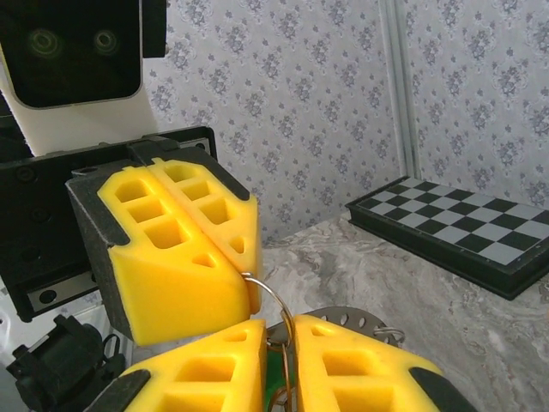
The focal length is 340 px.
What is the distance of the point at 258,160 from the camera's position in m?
0.748

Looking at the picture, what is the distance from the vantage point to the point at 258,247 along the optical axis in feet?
0.338

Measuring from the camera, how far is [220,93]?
680mm

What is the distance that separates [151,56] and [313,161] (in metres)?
0.678

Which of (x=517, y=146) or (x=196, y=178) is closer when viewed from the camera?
(x=196, y=178)

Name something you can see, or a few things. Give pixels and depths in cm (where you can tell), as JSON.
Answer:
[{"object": "folded chessboard", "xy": [463, 232], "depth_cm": 53.3}, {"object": "key", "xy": [276, 388]}, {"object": "keyring", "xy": [273, 300]}]

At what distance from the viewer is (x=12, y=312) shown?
0.375m

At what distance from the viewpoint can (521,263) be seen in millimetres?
438

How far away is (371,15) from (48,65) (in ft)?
2.577

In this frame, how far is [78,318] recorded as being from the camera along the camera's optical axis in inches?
26.77

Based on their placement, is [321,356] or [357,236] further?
[357,236]

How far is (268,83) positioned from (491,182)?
1.641 ft

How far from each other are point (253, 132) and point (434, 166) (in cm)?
44.8

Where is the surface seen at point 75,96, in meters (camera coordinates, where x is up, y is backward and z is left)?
(0.040, -0.122, 0.074)

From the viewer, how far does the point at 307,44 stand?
0.711 m

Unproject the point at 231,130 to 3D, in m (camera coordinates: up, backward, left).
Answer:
(0.161, -0.709, 0.094)

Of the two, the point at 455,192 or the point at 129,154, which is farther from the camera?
the point at 455,192

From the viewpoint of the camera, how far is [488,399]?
1.111 feet
